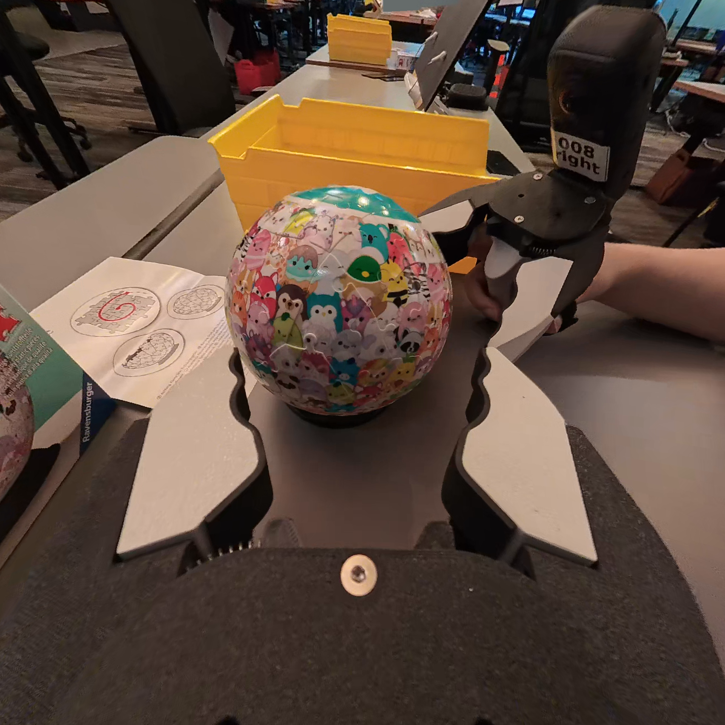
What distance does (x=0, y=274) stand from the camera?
28.0 cm

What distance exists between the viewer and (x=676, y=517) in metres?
0.19

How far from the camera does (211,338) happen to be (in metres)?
0.25

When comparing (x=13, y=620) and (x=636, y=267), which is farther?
(x=636, y=267)

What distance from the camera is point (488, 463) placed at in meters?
0.07

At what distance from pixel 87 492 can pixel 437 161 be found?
0.50 metres

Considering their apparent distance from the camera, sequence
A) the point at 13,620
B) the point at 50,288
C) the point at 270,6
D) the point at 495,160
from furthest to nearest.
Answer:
the point at 270,6 → the point at 495,160 → the point at 50,288 → the point at 13,620

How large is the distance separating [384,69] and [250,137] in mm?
1474

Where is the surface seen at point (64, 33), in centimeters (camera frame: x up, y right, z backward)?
(454.4, -411.2, -420.0)

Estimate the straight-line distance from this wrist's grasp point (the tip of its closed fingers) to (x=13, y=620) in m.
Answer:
0.12

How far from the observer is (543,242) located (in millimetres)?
199

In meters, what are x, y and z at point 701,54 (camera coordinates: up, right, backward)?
(3.768, 4.152, -3.722)

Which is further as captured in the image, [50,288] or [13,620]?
[50,288]

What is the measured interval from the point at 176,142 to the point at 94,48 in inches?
273.46

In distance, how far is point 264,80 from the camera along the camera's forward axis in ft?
11.69

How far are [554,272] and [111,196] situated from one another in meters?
0.52

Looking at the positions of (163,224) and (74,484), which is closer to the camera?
(74,484)

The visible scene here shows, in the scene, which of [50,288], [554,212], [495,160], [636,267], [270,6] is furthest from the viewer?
[270,6]

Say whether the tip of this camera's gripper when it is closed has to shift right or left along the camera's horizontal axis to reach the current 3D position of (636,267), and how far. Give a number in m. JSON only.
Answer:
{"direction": "right", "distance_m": 0.222}

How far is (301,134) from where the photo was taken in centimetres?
41.5

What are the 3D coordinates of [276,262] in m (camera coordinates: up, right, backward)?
(0.042, -0.036, -0.127)

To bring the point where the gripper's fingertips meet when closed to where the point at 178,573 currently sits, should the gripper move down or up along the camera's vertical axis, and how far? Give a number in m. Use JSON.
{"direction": "down", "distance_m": 0.045}

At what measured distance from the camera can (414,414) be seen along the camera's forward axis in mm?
221

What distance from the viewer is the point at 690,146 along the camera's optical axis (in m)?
2.34

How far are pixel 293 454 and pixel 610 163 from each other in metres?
0.26

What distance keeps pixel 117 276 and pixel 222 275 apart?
9.4cm

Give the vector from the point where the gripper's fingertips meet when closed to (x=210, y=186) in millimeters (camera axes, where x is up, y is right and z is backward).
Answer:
(246, -219, -296)
